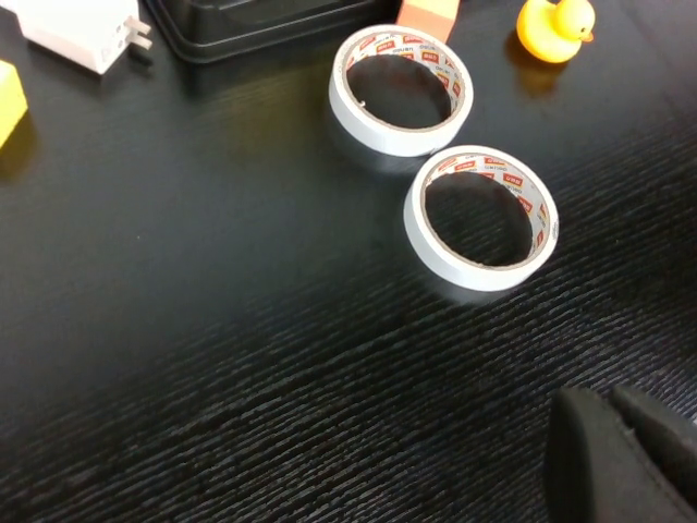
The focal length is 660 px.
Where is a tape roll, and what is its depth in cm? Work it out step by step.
Pixel: (395, 40)
Edges: (332, 77), (470, 105)
Size in pixels = √((470 − 332)² + (105 − 77)²) = 141 px
Real size ≈ 9.3 cm
Depth = focal length × real size ÷ size in pixels = 660 × 9.3 ÷ 141 = 43.5 cm
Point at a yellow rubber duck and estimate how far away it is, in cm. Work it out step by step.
Pixel: (552, 29)
Edges: (516, 31), (591, 31)
Size in pixels = 591 − 516 = 75 px
Real size ≈ 5.3 cm
Depth = focal length × real size ÷ size in pixels = 660 × 5.3 ÷ 75 = 46.6 cm
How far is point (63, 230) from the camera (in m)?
0.360
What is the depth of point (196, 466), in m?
0.318
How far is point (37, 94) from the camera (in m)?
0.397
